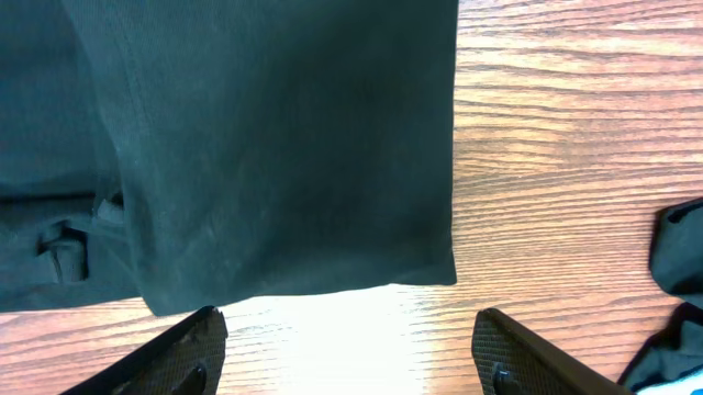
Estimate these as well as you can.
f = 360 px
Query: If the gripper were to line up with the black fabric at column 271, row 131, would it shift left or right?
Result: Left
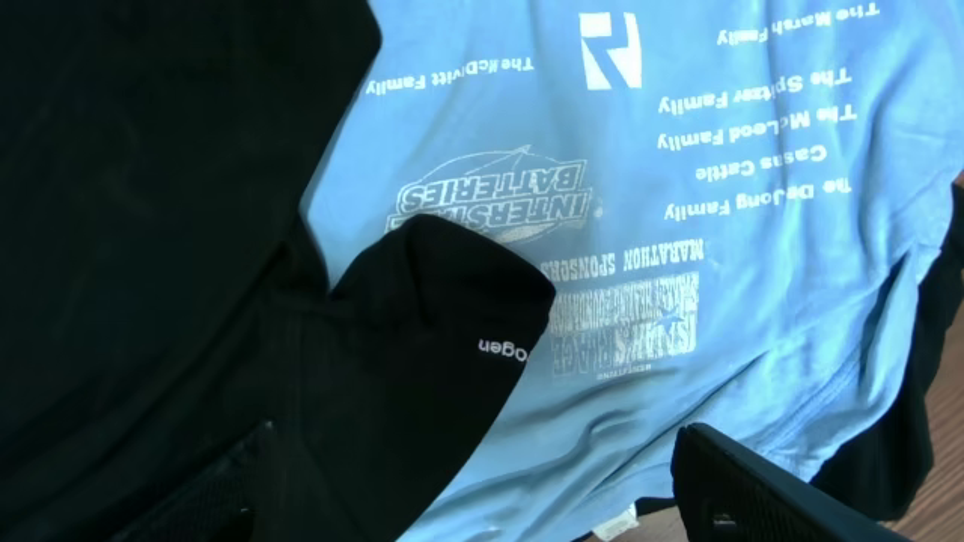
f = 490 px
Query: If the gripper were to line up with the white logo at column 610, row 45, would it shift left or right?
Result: Right
